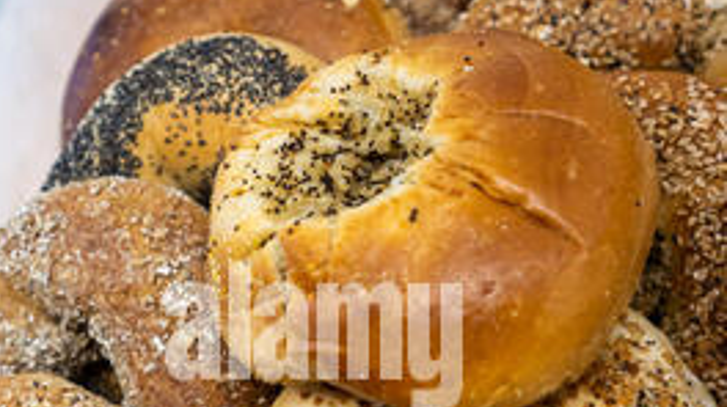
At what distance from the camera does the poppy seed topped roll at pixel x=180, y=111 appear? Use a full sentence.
The z-distance from the camera to the poppy seed topped roll at pixel x=180, y=111 is 49.6 cm.
